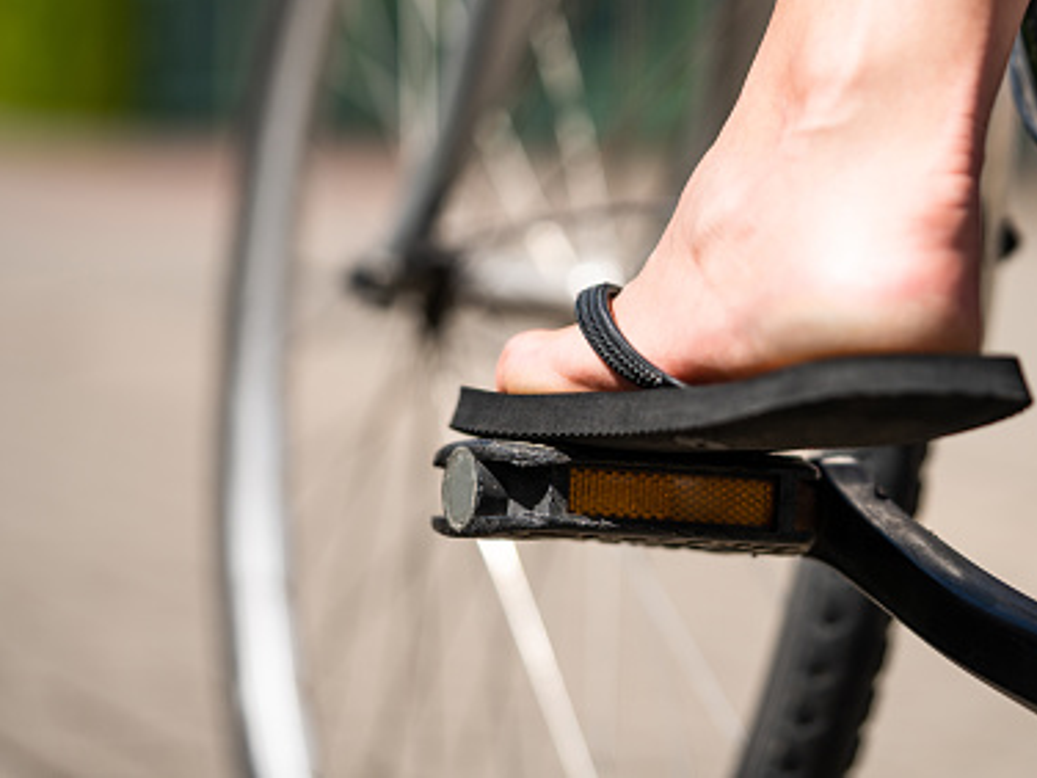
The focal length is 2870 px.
<question>Check the length of the orange reflector seen at (x=671, y=497). (in centimeters)</question>
<answer>It comes to about 7.7 cm.</answer>
<question>Estimate, in the real 3D scene, the distance from the pedal platform seen at (x=627, y=497) to the orange reflector seen at (x=671, y=497). (in centimeters)</question>
<answer>It comes to 1.7 cm.</answer>
